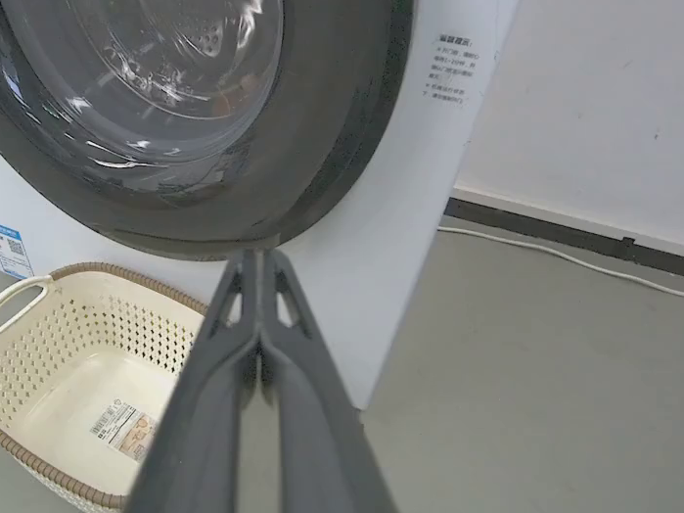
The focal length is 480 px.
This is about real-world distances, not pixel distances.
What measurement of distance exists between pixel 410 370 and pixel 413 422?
3.39 inches

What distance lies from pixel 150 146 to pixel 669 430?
0.794 m

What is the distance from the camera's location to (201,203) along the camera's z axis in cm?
44.7

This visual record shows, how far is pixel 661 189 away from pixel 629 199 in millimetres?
48

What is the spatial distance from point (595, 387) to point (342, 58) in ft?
2.204

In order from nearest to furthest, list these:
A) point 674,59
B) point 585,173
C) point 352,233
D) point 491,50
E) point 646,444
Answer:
point 491,50 → point 352,233 → point 646,444 → point 674,59 → point 585,173

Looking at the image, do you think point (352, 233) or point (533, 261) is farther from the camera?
point (533, 261)

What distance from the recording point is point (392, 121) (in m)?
0.395

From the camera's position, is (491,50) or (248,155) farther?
(248,155)

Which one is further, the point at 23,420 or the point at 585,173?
the point at 585,173

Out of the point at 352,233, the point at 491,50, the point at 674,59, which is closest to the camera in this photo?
the point at 491,50

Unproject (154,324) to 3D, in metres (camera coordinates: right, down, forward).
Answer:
(-0.249, 0.092, 0.611)

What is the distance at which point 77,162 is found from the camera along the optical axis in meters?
0.468

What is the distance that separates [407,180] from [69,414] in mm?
512

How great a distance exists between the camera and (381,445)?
0.650 meters

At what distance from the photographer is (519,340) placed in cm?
83.7

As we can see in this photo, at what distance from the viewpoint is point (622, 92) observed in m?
0.854

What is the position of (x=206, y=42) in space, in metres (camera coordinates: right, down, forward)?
(-0.123, -0.198, 0.421)

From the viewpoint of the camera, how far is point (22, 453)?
393 millimetres

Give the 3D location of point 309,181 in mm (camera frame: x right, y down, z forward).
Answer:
(-27, -61, 394)

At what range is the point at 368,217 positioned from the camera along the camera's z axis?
1.502 ft

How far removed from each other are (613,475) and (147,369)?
626 mm

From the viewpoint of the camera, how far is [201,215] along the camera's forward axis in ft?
1.487
